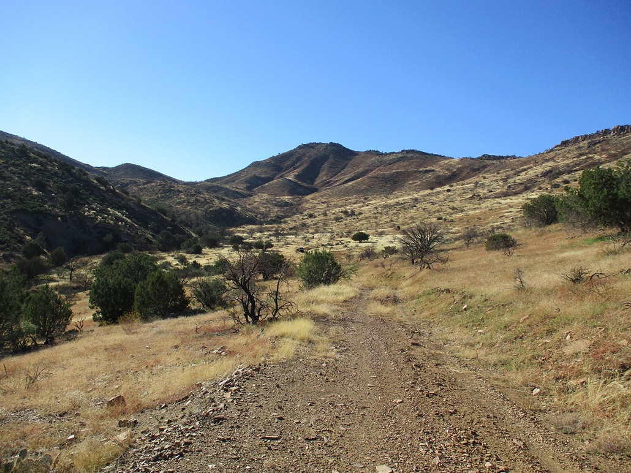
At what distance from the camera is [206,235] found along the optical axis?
65812mm

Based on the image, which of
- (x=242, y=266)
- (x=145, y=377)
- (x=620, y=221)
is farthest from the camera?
(x=620, y=221)

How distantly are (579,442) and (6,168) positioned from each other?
240 feet

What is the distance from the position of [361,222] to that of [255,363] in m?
70.0

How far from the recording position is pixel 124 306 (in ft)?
72.4

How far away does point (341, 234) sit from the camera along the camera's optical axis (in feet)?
207

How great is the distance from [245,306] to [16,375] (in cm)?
705

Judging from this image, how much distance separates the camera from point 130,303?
22.4m

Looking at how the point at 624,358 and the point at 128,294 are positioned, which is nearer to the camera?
the point at 624,358

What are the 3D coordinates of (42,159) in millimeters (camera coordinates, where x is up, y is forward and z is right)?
(14378, 63000, -51039)

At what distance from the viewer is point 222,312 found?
18703mm

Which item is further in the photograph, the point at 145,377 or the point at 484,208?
the point at 484,208

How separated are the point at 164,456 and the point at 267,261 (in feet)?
34.5

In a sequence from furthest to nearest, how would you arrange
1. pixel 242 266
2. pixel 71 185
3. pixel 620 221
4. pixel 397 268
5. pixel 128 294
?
pixel 71 185 > pixel 397 268 > pixel 128 294 > pixel 620 221 > pixel 242 266

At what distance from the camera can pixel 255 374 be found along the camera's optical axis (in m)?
7.36

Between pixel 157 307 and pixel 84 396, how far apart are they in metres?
13.7

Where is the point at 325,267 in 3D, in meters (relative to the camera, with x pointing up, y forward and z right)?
(-2.18, 23.69, 0.71)

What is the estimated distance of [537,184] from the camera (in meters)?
71.2

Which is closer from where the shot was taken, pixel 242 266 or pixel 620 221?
pixel 242 266

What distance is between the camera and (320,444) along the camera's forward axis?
466 centimetres

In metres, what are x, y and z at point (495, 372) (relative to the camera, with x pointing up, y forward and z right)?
(-2.97, 7.37, 3.93)

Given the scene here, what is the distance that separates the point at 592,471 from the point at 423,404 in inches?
93.1

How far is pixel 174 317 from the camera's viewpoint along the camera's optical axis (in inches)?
768
